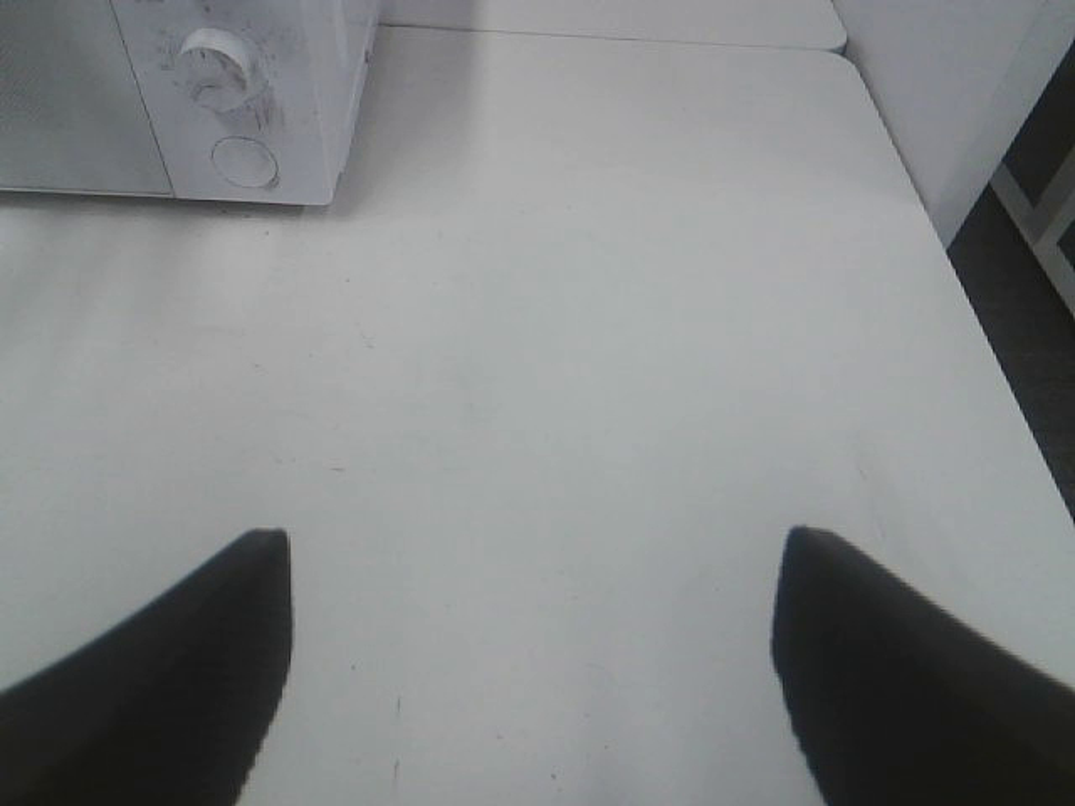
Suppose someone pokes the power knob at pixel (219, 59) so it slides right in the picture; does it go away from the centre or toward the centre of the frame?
toward the centre
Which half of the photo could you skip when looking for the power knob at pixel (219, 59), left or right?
right
